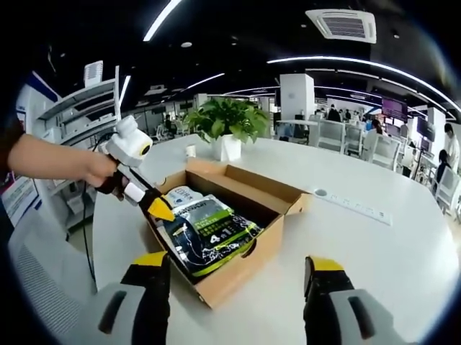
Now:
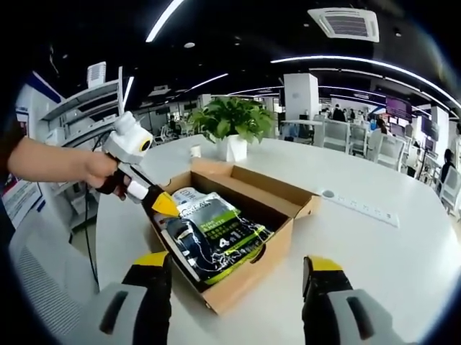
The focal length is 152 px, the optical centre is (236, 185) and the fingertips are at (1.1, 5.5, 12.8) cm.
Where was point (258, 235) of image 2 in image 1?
[248, 232]
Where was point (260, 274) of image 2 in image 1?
[250, 270]
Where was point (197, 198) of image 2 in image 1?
[192, 198]
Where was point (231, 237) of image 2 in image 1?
[222, 234]
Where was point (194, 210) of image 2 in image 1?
[189, 208]
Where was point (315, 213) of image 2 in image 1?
[306, 211]
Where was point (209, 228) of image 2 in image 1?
[202, 225]
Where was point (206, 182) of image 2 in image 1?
[200, 181]
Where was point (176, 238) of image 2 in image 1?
[171, 234]
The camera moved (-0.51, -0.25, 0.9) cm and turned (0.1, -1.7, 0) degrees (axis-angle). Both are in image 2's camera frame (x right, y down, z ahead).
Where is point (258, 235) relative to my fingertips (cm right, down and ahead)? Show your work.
Match in image 1: (248, 232)
Lens distortion: small
Without the rotation = (248, 232) rotated by (-0.1, 1.7, 0) degrees = (253, 232)
Disparity in x = 253 - 258 = -5 px, too small to triangulate
Estimated depth: about 19.8 cm
Right of the camera: about 2.9 cm
Down from the camera: about 6.9 cm
From the fingertips = (right, down, depth) - fingertips = (2.9, 6.9, 19.8) - (1.1, 5.5, 12.8) = (1.8, 1.4, 7.0) cm
Would the fingertips close on that exact spot? no
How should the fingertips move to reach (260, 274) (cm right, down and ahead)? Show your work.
Match in image 1: (250, 270)
Lens distortion: too large to triangulate
Estimated depth: about 18.1 cm
Right of the camera: about 3.2 cm
Down from the camera: about 12.3 cm
From the fingertips = (right, down, depth) - fingertips = (3.2, 12.3, 18.1) - (1.1, 5.5, 12.8) = (2.1, 6.8, 5.3) cm
Would the fingertips close on that exact spot? no
